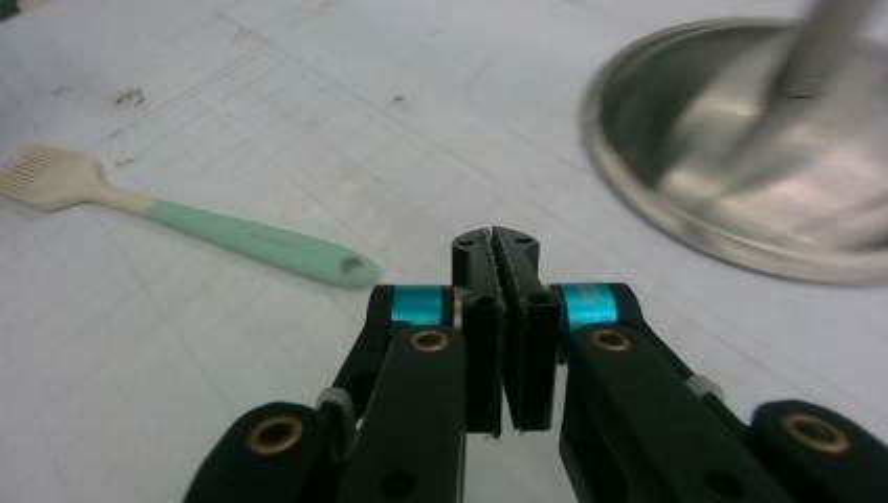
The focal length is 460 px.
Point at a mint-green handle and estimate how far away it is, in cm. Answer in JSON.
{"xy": [306, 256], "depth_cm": 17.0}
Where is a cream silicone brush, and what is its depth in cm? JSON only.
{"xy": [53, 181], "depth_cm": 21.3}
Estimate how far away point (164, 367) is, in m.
0.155
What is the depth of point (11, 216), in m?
0.208
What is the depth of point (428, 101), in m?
0.218
